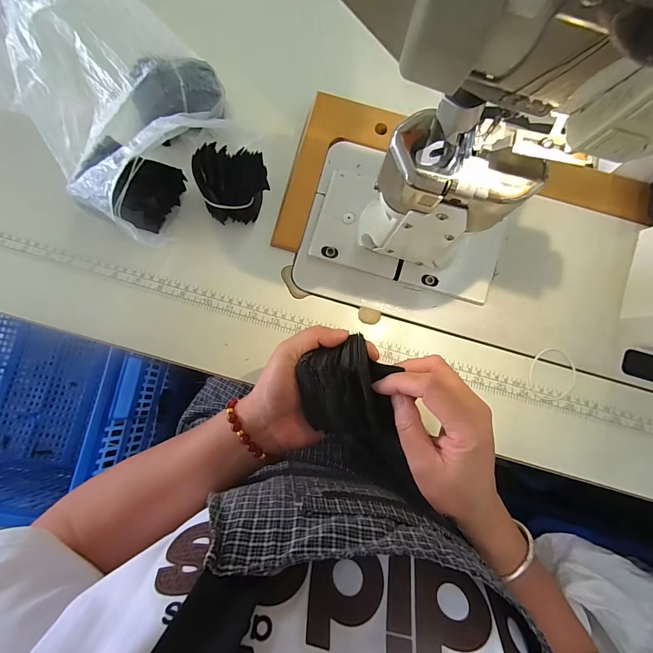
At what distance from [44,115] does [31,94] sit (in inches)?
0.87

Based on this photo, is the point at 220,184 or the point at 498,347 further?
the point at 498,347

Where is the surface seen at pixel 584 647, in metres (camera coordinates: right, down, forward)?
(0.212, 0.263, 0.294)

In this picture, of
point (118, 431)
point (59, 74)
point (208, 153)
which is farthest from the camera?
point (118, 431)

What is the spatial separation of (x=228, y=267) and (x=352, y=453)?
10.97 inches

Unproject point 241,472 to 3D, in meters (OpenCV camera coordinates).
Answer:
(-0.072, 0.123, 0.301)

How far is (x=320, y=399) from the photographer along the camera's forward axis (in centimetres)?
28.8

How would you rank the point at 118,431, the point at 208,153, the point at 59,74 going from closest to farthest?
1. the point at 208,153
2. the point at 59,74
3. the point at 118,431

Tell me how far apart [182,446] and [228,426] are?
47mm

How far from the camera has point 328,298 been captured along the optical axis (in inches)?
15.42

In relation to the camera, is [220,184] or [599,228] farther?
[599,228]

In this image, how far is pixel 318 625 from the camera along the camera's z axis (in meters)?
0.184

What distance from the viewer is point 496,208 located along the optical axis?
0.761 ft

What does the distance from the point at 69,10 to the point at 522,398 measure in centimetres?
62.4

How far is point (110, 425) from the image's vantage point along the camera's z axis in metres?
0.583

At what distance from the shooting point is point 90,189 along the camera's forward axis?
306 millimetres

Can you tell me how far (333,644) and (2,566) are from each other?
8.94 inches

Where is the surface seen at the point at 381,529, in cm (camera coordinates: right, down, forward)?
(3.4, 12.5, 22.1)

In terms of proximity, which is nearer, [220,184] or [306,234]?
[220,184]

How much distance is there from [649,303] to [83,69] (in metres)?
0.640

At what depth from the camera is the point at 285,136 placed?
426 mm

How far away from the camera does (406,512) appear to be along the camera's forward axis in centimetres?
24.9

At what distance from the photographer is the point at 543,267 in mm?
395
